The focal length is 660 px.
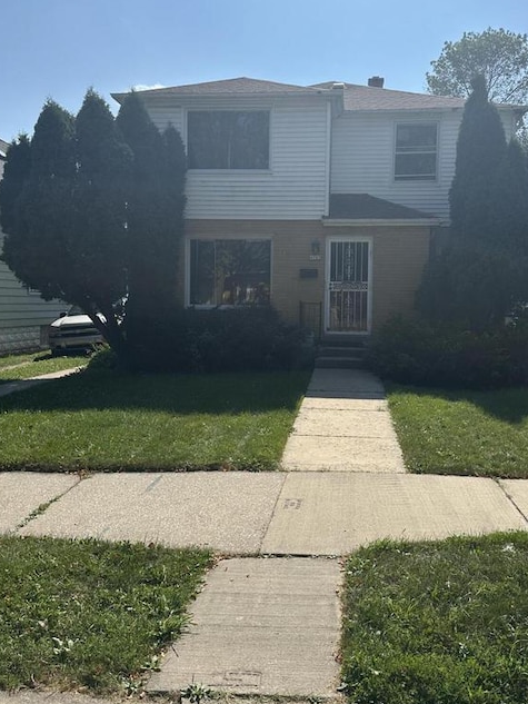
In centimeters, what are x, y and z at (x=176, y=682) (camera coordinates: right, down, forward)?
(-40, 150, 307)

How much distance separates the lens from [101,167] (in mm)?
11306

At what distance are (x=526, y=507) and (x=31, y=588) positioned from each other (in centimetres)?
363

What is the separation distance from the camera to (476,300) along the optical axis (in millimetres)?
12242

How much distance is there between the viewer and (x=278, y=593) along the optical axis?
3.87 m

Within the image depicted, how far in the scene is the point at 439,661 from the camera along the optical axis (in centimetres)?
309

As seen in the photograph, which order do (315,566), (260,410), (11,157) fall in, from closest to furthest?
(315,566)
(260,410)
(11,157)

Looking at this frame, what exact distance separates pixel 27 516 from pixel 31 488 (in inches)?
29.9

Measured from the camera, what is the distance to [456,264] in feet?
40.7

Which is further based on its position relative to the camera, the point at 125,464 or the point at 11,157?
the point at 11,157

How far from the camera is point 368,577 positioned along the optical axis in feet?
13.0

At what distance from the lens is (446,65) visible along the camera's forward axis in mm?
35940

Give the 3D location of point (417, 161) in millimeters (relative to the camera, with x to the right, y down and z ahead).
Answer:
(3582, -4442, 14987)

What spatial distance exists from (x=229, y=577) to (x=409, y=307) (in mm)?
10674

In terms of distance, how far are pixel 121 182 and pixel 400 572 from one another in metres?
9.20

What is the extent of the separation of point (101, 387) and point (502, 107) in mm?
11200

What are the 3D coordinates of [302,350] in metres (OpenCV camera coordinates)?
(0.75, -0.03, 12.56)

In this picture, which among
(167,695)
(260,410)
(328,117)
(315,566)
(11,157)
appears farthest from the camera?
(328,117)

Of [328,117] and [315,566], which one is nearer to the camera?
[315,566]

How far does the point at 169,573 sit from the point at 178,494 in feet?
5.14

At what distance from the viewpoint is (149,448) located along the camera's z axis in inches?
272

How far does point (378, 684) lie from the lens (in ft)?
9.70
